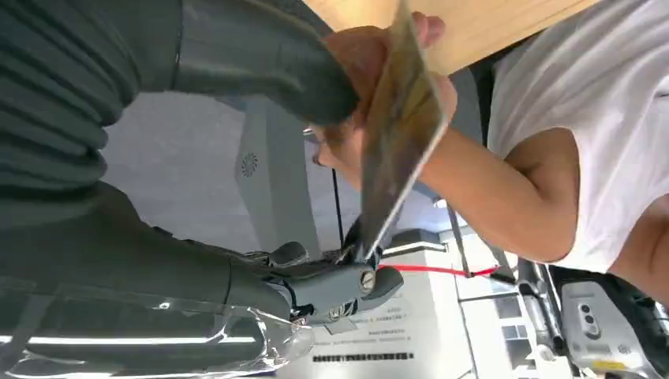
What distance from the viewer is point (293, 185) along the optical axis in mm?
1222

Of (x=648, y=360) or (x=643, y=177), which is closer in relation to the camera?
(x=643, y=177)

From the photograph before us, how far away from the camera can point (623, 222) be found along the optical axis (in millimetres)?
525

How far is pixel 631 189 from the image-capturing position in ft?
1.717

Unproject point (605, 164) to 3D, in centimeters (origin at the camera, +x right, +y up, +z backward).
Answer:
(41.3, 4.2, -51.5)

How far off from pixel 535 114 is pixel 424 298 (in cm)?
385.9

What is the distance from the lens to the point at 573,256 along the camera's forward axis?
525mm

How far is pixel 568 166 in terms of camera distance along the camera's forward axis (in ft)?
1.714

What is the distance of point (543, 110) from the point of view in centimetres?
56.2

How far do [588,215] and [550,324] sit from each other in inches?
46.49

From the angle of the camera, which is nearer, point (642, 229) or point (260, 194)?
point (642, 229)

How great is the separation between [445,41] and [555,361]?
1.542 meters

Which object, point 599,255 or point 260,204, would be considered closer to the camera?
point 599,255

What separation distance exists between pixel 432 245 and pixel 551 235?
4157 mm

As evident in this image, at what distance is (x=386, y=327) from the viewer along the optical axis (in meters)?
4.301

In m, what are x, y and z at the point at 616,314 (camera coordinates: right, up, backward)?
(0.991, -0.432, -1.189)

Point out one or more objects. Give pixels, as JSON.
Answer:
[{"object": "card", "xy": [398, 134]}]

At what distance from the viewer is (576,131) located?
52.1 cm
